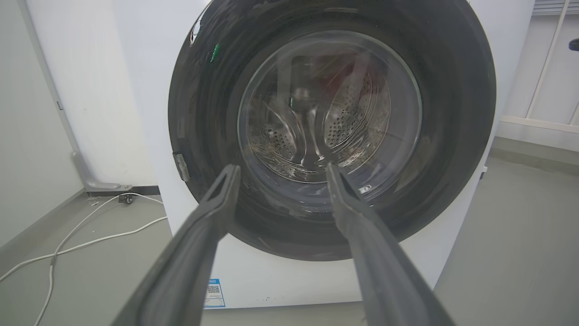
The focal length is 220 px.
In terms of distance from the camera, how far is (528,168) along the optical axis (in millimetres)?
1185

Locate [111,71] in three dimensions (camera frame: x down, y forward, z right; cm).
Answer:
(-33.1, 85.1, -69.3)

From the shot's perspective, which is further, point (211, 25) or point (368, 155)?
point (368, 155)

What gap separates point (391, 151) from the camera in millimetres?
428

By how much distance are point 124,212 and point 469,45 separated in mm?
1246

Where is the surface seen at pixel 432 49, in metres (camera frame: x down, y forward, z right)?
(-0.146, 0.298, 0.197)

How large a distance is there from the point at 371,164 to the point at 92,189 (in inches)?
49.01

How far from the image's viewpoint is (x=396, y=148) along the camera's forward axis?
0.42m

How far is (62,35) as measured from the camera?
2.575ft

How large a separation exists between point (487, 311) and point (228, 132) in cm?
78.2

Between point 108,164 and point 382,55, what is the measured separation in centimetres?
120.5

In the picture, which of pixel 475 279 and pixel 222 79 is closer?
pixel 222 79

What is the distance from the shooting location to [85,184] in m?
1.02

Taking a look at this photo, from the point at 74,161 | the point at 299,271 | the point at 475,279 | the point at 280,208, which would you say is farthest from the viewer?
the point at 74,161

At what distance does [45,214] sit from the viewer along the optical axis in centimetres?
83.3

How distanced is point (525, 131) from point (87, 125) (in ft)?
7.70

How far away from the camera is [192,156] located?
339mm

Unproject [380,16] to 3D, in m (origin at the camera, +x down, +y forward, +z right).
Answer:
(-0.182, 0.286, 0.120)

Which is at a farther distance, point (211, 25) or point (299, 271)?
point (299, 271)

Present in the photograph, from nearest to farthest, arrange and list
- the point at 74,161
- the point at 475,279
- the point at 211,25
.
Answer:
the point at 211,25
the point at 475,279
the point at 74,161

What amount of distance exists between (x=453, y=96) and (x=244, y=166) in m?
0.34

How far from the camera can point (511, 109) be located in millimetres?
1300

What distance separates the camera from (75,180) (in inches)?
38.49
